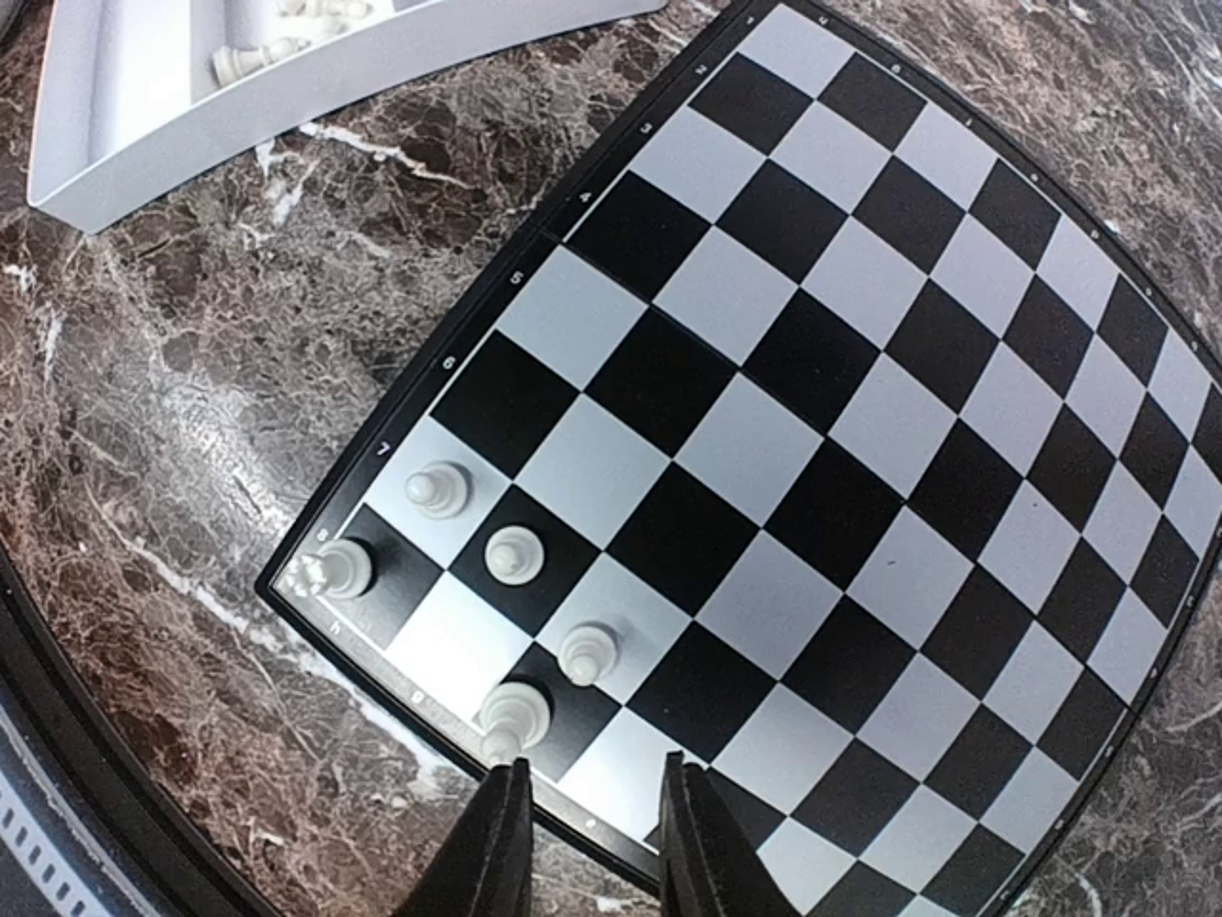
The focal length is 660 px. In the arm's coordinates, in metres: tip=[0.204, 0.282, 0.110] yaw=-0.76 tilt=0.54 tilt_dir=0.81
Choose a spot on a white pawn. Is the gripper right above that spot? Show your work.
White pawn: at (337, 572)
Where the gripper would land: (597, 676)
Gap right in the picture ≈ -0.071 m
Gap up in the picture ≈ 0.029 m
Picture right, in the arm's axes = (cos(yaw), sin(yaw)) = (cos(-0.76), sin(-0.76)) = (0.725, -0.689)
Picture up, in the arm's axes = (-sin(yaw), cos(yaw)) = (0.689, 0.725)
Move = gap right * picture right + gap up * picture up = -0.071 * (0.725, -0.689) + 0.029 * (0.689, 0.725) = (-0.031, 0.070) m
Target = tip + move = (0.204, 0.282) + (-0.031, 0.070) = (0.173, 0.352) m
Distance to move = sqrt((-0.031)^2 + 0.070^2) = 0.077 m
Lined up (within 0.02 m)? 0.077 >= 0.02, so no
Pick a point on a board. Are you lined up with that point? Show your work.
Board: at (846, 425)
Where the gripper would land: (597, 676)
Gap right in the picture ≈ 0.072 m
Gap up in the picture ≈ 0.069 m
Picture right, in the arm's axes = (cos(yaw), sin(yaw)) = (cos(-0.76), sin(-0.76)) = (0.725, -0.689)
Picture up, in the arm's axes = (-sin(yaw), cos(yaw)) = (0.689, 0.725)
Move = gap right * picture right + gap up * picture up = 0.072 * (0.725, -0.689) + 0.069 * (0.689, 0.725) = (0.100, 0.000) m
Target = tip + move = (0.204, 0.282) + (0.100, 0.000) = (0.304, 0.282) m
Distance to move = sqrt(0.100^2 + 0.000^2) = 0.100 m
Lined up (within 0.02 m)? 0.100 >= 0.02, so no
